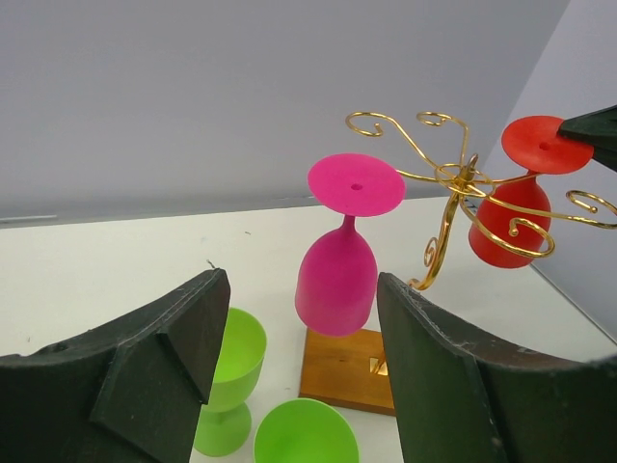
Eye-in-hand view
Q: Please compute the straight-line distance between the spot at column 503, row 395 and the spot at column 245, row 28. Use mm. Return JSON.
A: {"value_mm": 664}
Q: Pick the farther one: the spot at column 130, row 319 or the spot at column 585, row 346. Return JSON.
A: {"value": "spot at column 585, row 346"}
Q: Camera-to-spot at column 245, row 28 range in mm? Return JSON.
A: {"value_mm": 598}
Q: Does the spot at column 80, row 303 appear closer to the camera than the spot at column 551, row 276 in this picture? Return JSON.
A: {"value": true}
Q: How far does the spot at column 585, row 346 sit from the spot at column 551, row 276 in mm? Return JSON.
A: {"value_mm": 234}
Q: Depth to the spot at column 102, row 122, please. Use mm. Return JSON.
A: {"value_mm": 621}
